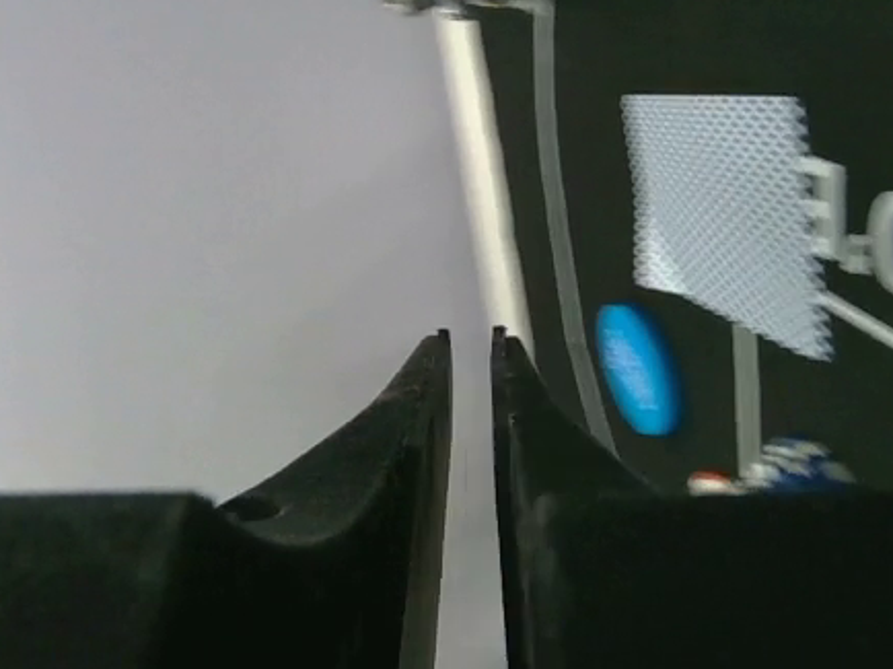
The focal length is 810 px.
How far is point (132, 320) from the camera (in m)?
0.553
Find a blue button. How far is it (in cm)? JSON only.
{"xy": [634, 363], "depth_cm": 29.9}
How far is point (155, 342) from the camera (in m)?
0.564
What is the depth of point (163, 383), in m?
0.575
